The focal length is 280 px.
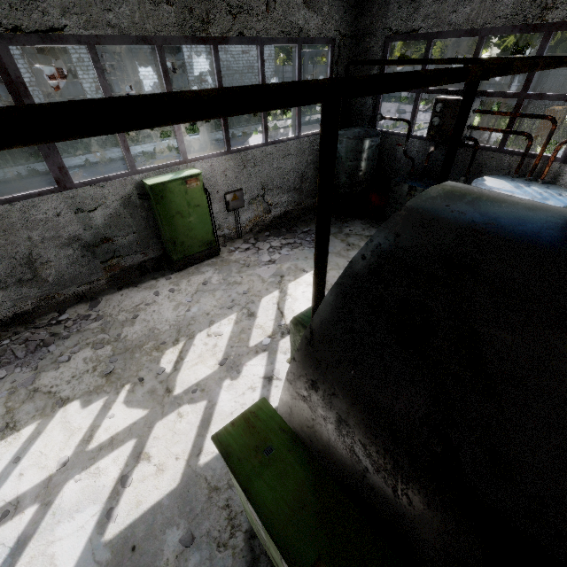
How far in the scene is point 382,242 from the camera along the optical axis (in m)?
2.16

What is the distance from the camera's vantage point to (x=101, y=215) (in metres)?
6.60

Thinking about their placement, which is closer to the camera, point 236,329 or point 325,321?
point 325,321

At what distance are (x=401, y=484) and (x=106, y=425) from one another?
4.82 metres

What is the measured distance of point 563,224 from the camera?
191cm

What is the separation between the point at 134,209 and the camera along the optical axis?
7.00m

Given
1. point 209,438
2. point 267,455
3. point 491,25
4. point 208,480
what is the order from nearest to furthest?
point 267,455
point 208,480
point 209,438
point 491,25

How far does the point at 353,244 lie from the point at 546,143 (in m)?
4.93

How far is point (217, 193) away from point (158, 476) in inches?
268

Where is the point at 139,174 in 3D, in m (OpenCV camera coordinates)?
(-3.41, -2.57, 6.72)

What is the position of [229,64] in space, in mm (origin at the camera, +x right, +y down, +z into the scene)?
(-5465, -21995, 28438)

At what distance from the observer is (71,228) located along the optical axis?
634cm

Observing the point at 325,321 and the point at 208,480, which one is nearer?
the point at 325,321

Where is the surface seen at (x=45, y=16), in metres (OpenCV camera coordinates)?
(-3.96, -4.45, 4.72)

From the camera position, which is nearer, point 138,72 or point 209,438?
point 209,438

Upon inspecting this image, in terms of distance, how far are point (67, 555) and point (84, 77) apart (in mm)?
30017

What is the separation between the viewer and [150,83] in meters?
25.1

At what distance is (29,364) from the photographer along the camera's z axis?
5.66m

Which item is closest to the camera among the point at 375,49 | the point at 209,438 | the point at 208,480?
the point at 208,480

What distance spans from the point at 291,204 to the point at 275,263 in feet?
10.4

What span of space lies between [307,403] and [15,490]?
4769mm

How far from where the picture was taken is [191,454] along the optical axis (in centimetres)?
430

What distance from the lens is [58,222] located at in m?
6.14
